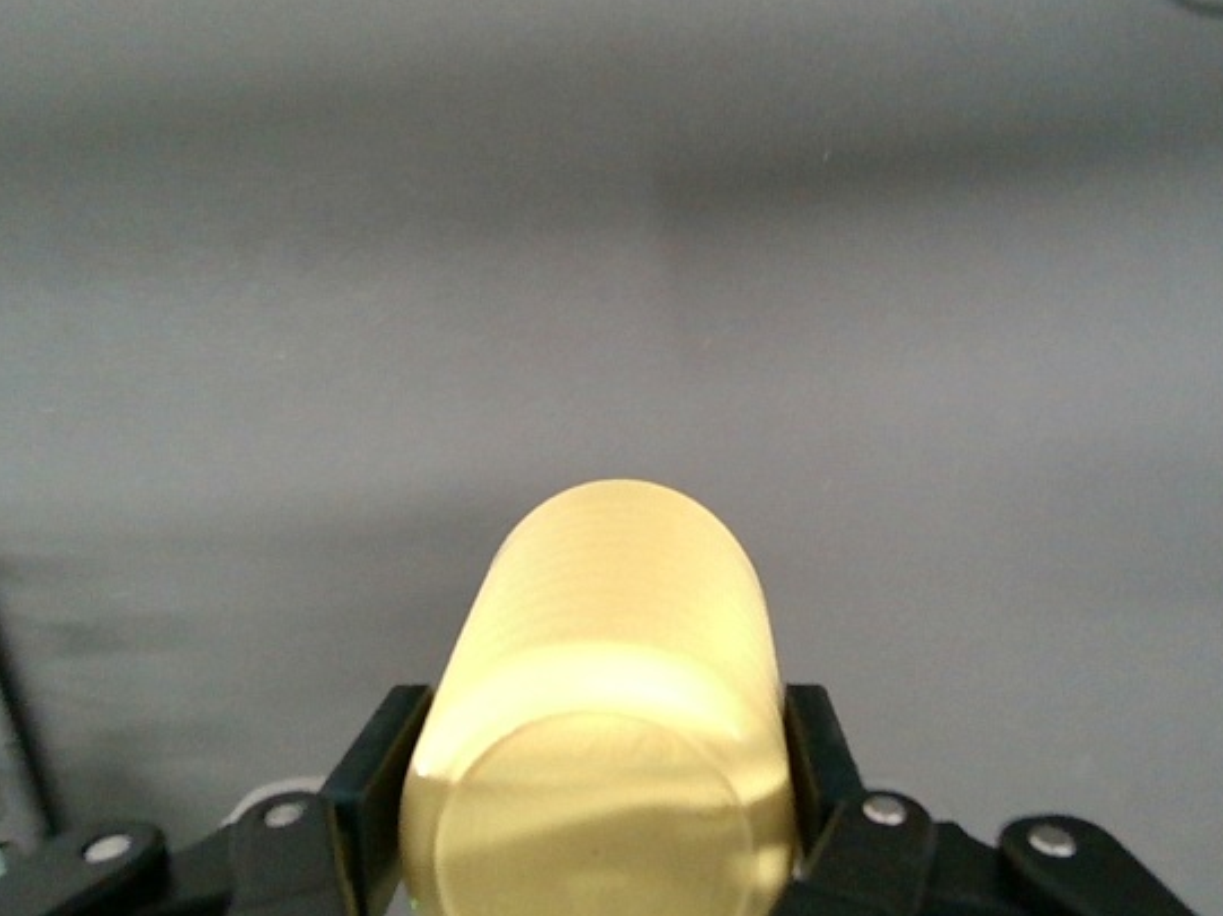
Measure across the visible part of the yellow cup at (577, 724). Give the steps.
Actual size ≈ 5.5 cm
Endpoints: (426, 724), (781, 724)
Apparent size = 781 - 426 = 355 px
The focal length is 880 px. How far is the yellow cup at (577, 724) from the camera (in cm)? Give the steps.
Depth = focal length * actual size / apparent size = 880 * 5.5 / 355 = 13.6 cm
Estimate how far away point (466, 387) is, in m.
0.457
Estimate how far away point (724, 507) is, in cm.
45.6
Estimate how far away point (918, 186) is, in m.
0.428
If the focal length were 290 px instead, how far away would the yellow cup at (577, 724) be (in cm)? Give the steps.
Depth = focal length * actual size / apparent size = 290 * 5.5 / 355 = 4.5 cm
